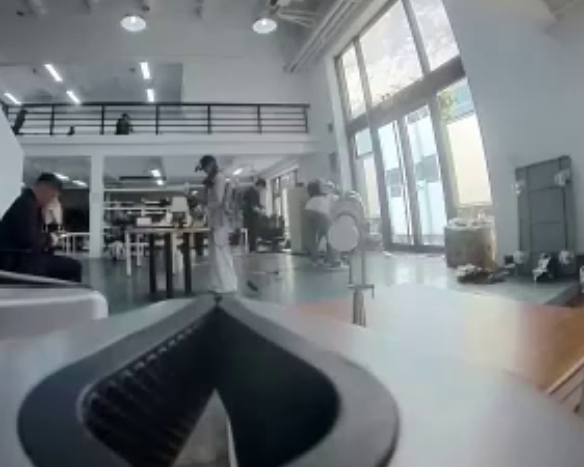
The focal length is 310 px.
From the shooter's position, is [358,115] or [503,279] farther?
[358,115]

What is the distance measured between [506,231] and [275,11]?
19.418 feet

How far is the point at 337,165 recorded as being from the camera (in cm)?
678.5

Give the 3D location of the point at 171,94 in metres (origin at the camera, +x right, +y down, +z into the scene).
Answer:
(-2.890, -3.313, 6.682)

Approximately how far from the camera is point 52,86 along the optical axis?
546.3 cm

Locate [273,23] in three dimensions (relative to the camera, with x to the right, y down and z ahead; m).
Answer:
(-0.262, -4.480, 5.790)

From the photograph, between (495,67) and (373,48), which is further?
(373,48)

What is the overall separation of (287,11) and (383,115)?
3.15m

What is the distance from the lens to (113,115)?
6.18 metres

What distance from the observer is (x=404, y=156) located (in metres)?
5.31

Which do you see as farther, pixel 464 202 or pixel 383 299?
pixel 464 202

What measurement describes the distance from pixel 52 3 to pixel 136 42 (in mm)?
2273

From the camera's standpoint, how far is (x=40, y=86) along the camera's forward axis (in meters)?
5.33

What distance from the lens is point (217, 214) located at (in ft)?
11.21

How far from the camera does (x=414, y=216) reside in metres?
5.32

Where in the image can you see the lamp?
(356, 243)

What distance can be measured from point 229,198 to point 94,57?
17.933 feet

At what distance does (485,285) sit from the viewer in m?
3.21
